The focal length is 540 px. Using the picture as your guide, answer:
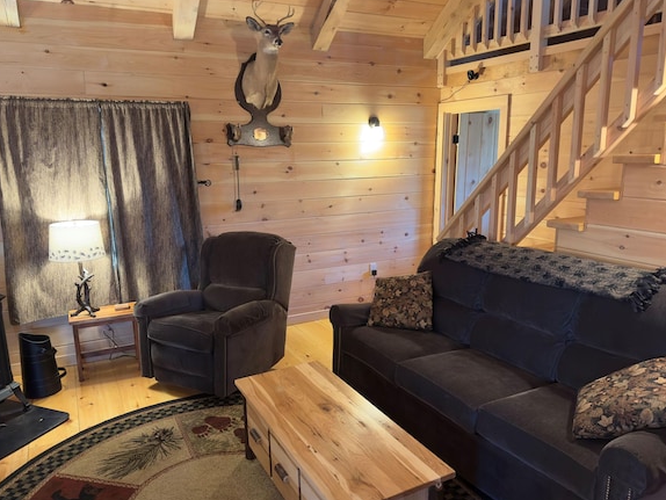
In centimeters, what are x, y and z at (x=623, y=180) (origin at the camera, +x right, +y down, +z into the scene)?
(150, -36, 281)

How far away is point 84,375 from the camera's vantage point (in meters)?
3.68

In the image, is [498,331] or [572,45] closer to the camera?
[498,331]

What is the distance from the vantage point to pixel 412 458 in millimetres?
1942

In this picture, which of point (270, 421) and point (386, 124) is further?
point (386, 124)

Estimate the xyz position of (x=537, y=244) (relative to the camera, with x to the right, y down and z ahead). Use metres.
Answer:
(1.60, -0.04, 4.25)

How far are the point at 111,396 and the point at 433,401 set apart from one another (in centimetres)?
208

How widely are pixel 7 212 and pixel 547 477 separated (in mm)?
3417

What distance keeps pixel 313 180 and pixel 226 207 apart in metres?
0.79

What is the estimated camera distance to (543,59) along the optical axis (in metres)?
3.98

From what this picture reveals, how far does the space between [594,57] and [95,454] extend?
3382mm

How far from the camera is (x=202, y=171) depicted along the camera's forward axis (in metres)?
4.17

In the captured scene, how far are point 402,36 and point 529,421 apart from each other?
12.0 feet

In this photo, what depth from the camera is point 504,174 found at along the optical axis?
3.56m

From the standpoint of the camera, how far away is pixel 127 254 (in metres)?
3.89

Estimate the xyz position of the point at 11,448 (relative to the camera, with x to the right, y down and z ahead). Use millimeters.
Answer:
(-1682, 1037, 2822)

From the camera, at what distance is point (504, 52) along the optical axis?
4318mm

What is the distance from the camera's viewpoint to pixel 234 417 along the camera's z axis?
124 inches

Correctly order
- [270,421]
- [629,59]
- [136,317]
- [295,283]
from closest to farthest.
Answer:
[270,421] < [629,59] < [136,317] < [295,283]

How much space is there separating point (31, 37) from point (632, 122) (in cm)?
362

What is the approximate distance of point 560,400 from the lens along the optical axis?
2.31 meters

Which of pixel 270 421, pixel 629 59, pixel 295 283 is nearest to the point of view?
pixel 270 421

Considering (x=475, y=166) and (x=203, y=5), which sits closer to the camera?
(x=203, y=5)
